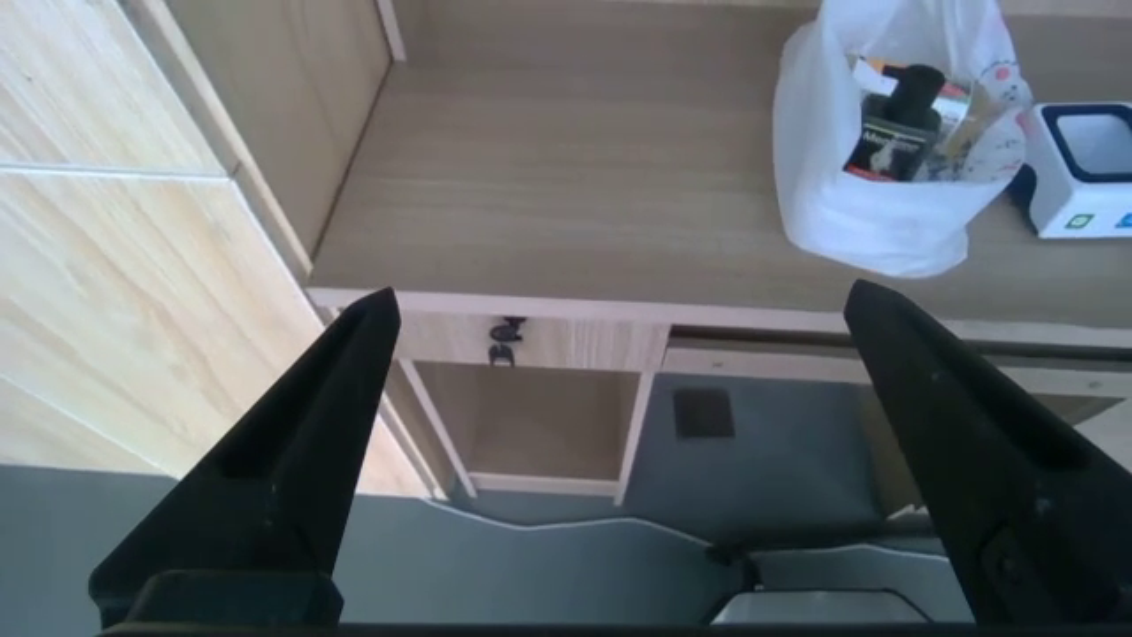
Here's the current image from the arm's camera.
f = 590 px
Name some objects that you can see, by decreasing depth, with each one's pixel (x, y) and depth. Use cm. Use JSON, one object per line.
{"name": "wooden cabinet", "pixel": [547, 342], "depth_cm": 57.7}
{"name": "wooden cabinet", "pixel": [152, 298], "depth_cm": 54.9}
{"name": "white box", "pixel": [1079, 156], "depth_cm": 51.1}
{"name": "black bottle", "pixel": [901, 130], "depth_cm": 47.3}
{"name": "white plastic bag", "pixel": [908, 230], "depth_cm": 43.3}

